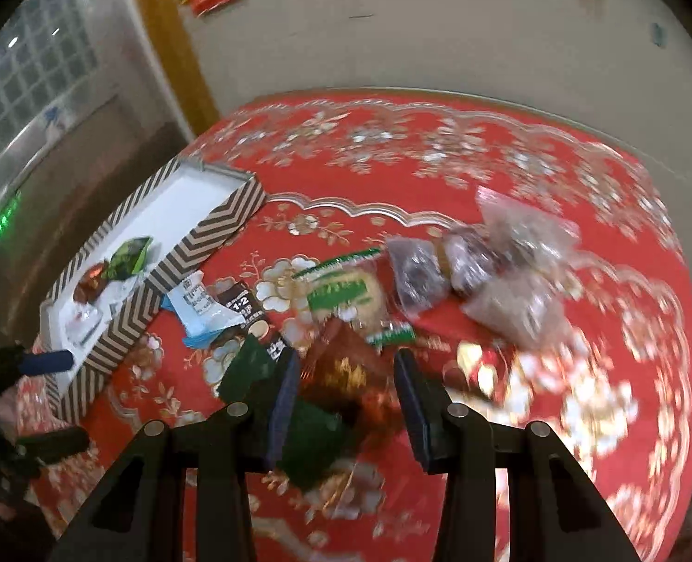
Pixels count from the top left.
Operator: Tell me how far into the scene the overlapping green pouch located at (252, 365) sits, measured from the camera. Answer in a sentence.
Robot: The camera depth at the overlapping green pouch located at (252, 365) is 0.167 m.
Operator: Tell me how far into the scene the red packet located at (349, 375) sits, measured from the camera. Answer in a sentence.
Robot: The camera depth at the red packet located at (349, 375) is 0.138 m.
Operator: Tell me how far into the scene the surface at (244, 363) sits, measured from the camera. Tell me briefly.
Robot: The camera depth at the surface at (244, 363) is 0.170 m.
